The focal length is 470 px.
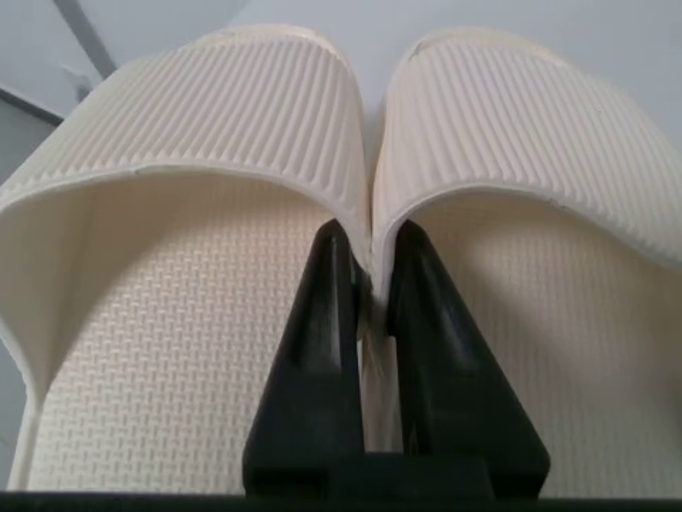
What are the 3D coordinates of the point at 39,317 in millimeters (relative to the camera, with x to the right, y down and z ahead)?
(-87, 18, 134)

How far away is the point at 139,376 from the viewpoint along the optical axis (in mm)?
134

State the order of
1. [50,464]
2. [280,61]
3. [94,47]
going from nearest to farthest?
[50,464]
[280,61]
[94,47]

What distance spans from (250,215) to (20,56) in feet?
4.563

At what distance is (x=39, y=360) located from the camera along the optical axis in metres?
0.134

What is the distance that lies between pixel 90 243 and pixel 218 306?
0.047 meters

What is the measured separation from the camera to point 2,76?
1.377 meters

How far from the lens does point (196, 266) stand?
5.81 inches

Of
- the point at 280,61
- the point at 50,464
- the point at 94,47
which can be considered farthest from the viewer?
the point at 94,47

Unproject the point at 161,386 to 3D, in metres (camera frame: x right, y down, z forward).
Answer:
(-0.050, 0.036, 0.131)

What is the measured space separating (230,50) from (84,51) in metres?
0.957

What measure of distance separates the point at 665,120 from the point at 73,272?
1.028 ft

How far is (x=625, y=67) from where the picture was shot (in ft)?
0.961

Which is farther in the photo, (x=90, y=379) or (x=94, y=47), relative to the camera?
(x=94, y=47)

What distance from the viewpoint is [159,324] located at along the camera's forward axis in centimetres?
14.1

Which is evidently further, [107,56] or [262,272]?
[107,56]

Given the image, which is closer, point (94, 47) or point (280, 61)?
point (280, 61)

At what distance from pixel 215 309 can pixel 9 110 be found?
1809 millimetres

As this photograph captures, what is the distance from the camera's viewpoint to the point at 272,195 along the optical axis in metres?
0.148

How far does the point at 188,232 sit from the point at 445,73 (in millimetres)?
95

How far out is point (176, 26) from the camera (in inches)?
29.16

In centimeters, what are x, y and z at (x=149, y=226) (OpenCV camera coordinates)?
(-6.1, -0.9, 15.1)

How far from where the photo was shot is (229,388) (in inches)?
4.83
